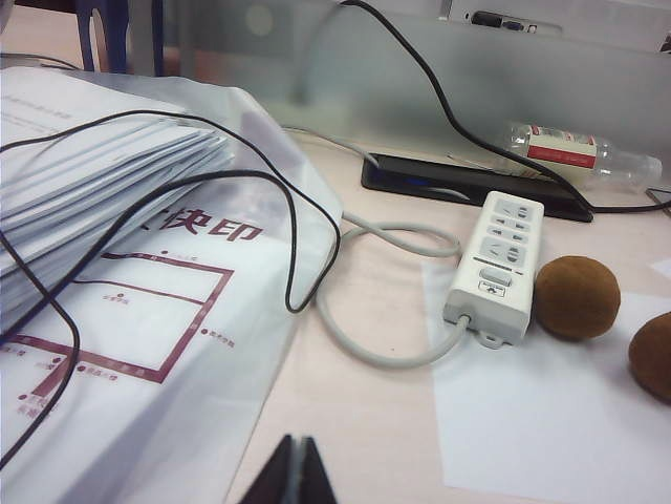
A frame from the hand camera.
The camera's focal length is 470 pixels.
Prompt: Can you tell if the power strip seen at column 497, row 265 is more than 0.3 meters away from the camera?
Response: yes

